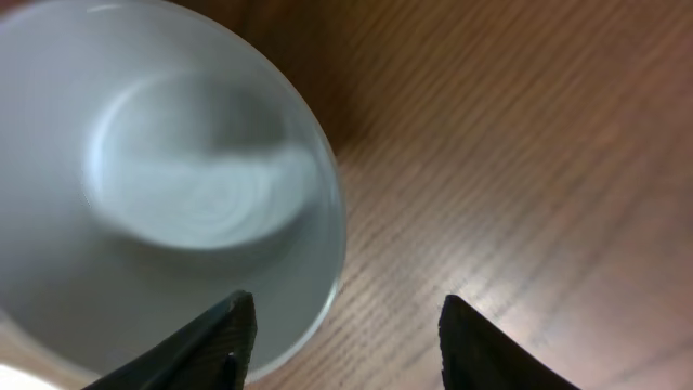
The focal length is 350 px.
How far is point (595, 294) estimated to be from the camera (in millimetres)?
150

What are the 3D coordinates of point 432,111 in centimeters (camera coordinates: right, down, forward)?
(3.3, -3.1, 13.1)

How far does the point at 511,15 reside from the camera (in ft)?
0.399

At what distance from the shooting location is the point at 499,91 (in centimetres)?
12.9

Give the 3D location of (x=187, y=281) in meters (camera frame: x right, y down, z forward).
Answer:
(-0.064, 0.036, 0.145)

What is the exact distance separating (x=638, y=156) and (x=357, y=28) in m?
0.117

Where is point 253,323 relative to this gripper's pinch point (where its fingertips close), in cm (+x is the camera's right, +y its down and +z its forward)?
(-2.5, 0.1, 0.3)

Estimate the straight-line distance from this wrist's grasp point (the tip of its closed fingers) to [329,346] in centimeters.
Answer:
7.5

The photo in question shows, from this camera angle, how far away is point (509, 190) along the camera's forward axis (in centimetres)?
13.9

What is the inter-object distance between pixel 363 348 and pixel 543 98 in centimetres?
12.9

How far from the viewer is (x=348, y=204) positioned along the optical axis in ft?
0.466

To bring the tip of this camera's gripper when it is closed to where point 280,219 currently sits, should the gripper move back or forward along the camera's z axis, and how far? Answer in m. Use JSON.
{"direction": "forward", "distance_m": 0.046}

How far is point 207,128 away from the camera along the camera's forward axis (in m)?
0.133

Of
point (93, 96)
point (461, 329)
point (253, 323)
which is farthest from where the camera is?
point (93, 96)

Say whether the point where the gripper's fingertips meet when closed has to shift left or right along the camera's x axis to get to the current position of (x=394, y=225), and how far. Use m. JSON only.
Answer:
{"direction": "right", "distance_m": 0.021}

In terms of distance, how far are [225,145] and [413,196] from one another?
7.6 cm

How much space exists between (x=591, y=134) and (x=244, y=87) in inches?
5.18

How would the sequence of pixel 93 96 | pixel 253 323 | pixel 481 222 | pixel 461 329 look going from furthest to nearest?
pixel 481 222 → pixel 93 96 → pixel 253 323 → pixel 461 329

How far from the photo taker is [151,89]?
127 millimetres

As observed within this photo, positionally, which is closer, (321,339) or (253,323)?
(253,323)

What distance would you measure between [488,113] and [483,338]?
89 millimetres

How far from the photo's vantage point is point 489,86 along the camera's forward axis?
0.421 feet

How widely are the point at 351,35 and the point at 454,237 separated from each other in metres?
0.088

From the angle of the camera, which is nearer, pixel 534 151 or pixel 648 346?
pixel 534 151

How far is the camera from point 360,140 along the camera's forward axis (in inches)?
5.32

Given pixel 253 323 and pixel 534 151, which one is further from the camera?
pixel 534 151

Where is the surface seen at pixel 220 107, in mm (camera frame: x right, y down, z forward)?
(-46, -32, 131)
